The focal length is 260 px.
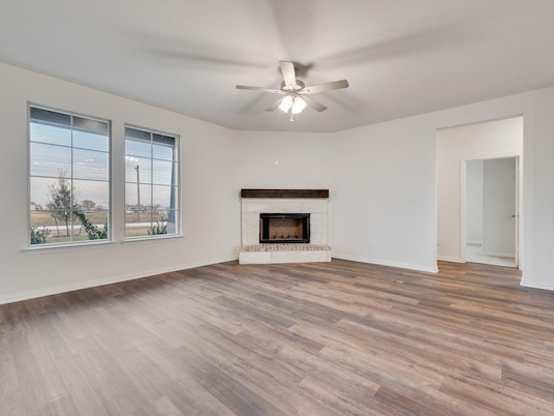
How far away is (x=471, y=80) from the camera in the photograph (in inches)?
124

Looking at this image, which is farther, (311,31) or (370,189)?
(370,189)

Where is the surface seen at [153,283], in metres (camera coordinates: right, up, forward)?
(-1.81, -1.11, 3.91)

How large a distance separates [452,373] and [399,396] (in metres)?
0.50

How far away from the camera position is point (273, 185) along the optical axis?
18.5ft

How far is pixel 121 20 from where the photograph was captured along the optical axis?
229cm

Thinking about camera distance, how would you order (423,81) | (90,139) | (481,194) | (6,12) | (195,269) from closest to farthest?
(6,12) → (423,81) → (90,139) → (195,269) → (481,194)

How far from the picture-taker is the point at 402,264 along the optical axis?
4656 millimetres

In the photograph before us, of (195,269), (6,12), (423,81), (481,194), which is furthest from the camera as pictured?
(481,194)

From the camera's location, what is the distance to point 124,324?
2574mm

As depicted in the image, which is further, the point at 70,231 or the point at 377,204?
the point at 377,204

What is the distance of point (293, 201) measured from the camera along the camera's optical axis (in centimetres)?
561

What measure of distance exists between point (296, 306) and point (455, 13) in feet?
10.3

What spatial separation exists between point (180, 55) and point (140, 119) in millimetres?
1848

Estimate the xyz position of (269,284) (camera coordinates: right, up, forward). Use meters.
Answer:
(-0.10, -1.11, 3.77)

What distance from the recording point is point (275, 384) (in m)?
1.67

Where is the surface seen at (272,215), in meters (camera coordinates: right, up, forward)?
(-0.08, -0.17, 5.54)

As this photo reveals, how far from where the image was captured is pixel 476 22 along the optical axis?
214 centimetres

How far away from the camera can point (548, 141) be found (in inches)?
132

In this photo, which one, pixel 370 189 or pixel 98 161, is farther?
pixel 370 189

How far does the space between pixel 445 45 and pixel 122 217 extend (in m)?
4.67

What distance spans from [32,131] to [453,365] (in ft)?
16.7

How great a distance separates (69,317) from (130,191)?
6.68ft
